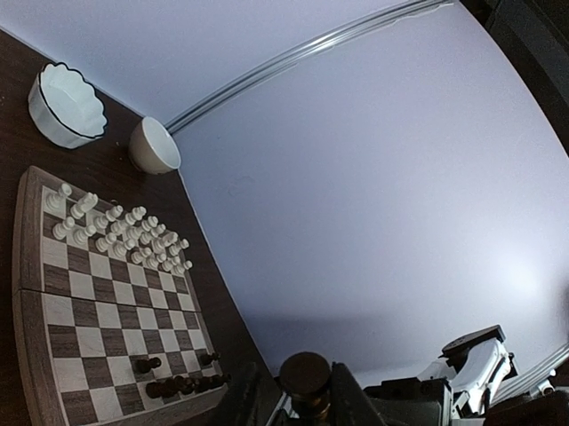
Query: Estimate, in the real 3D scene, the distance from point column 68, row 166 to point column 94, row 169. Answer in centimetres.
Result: 5.5
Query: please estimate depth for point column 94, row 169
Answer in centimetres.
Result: 37.8
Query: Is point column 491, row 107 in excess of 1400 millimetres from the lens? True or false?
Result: false
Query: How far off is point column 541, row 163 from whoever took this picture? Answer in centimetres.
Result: 57.5
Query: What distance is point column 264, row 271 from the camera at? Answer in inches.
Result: 27.0
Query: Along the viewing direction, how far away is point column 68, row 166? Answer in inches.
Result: 12.7
